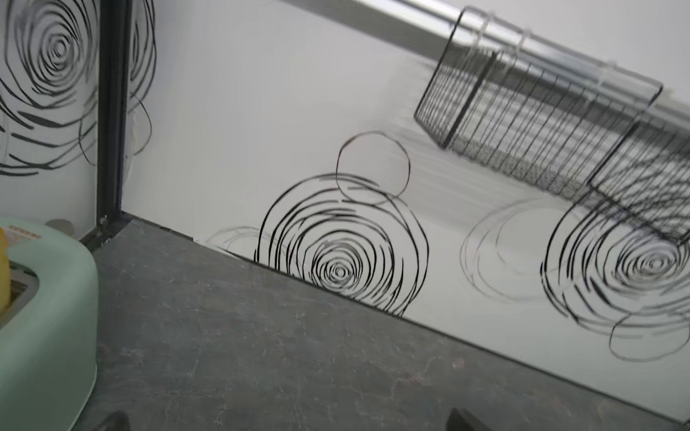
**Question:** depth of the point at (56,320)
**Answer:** 7.7 inches.

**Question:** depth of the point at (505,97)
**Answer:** 19.6 inches.

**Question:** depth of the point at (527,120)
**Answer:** 20.3 inches.

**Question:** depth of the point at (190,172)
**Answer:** 22.0 inches.

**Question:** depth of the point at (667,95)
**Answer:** 19.2 inches.

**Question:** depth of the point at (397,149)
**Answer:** 22.0 inches.

